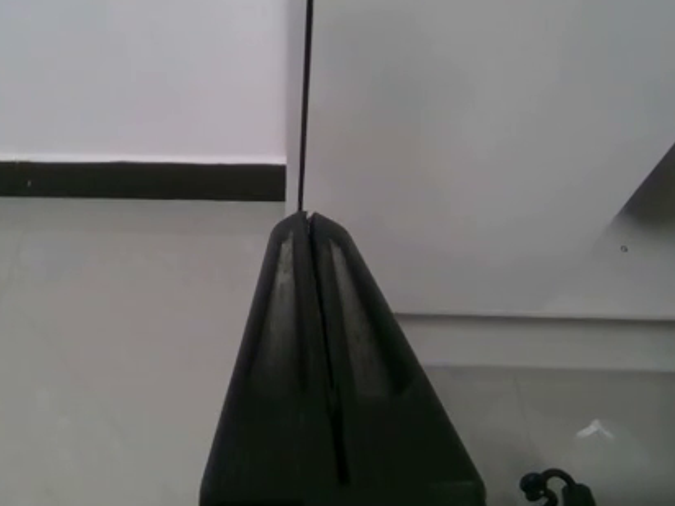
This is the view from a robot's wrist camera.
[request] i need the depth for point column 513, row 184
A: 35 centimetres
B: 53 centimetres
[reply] A: 35 centimetres
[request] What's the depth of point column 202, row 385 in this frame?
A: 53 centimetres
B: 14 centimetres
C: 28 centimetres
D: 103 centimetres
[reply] A: 53 centimetres
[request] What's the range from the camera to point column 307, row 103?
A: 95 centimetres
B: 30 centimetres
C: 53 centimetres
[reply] B: 30 centimetres
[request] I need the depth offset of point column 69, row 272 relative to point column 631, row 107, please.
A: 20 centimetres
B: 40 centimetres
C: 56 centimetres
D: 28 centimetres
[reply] D: 28 centimetres
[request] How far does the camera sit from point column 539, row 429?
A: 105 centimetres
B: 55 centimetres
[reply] B: 55 centimetres
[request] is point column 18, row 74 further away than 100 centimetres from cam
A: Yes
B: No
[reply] B: No
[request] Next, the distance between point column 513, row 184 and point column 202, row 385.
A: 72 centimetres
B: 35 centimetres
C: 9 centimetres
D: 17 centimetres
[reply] B: 35 centimetres
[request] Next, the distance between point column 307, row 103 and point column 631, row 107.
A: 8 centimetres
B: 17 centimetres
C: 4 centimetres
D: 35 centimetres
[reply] B: 17 centimetres
